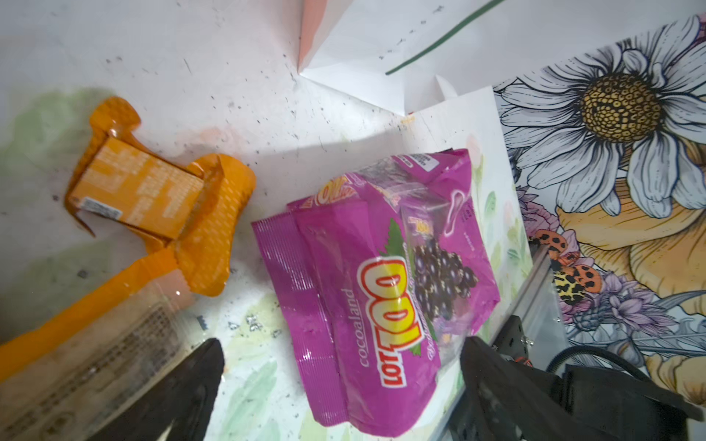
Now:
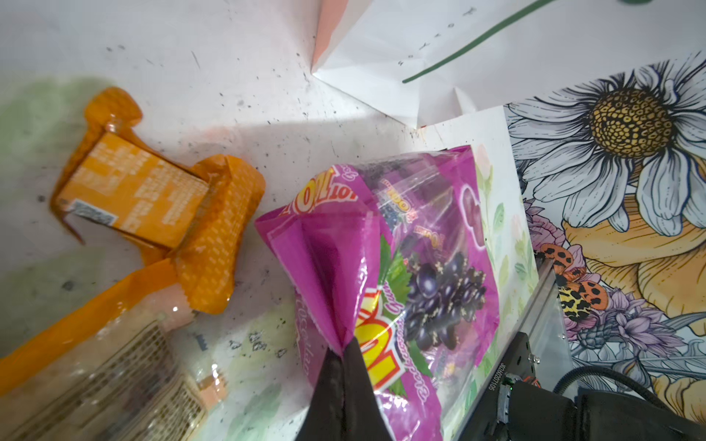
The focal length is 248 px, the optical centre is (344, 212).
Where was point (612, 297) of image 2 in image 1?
[606, 280]
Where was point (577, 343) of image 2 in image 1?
[573, 326]
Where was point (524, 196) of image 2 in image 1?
[518, 184]
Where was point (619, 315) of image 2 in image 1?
[612, 297]
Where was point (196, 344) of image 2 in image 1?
[198, 324]
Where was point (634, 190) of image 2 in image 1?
[625, 174]
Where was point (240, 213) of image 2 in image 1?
[233, 206]
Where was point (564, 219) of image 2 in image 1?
[557, 205]
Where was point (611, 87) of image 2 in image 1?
[601, 72]
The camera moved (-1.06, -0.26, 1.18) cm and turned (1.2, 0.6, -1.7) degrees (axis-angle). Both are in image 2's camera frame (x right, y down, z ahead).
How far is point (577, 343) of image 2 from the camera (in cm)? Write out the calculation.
Same point in image 1: (573, 326)
Lens distortion: small, but non-square pixels can throw off triangulation
Depth by eye: about 50.6 cm
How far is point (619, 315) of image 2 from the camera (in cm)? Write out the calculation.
Same point in image 1: (612, 297)
Lens distortion: small
Corrected for the turn = (612, 297) rotated by (-1.2, -0.6, 1.7) degrees = (606, 310)
Disparity in x = 606 - 619 = -13 px
Pixels from centre = 606 - 344 = 262 px
Depth = (focal length * move right - pixels from centre * move ahead) / disparity = (248 * (-1.06) - 262 * 1.18) / (-13) = (-262.88 - 309.16) / (-13) = -572.04 / (-13) = 44.0 cm
